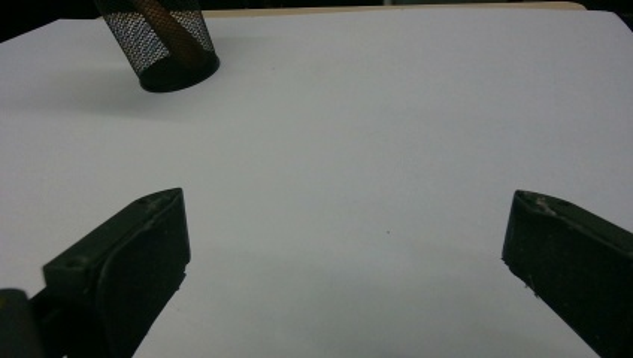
- camera range to the spot at [369, 324] (centimetres): 13.0
- camera-to-spot at [335, 87] distance (centimetres): 27.2
- true distance the spot at [287, 100] to the spot at [345, 179] (centimetres): 10.7
- distant one of the spot at [345, 179], the spot at [287, 100]: spot at [287, 100]
- lens-to-spot at [235, 151] distance (centimetres): 22.6
- the spot at [414, 330] or the spot at [435, 193] in front: spot at [414, 330]
- the spot at [335, 87] / the spot at [369, 324] distance (centimetres): 19.6
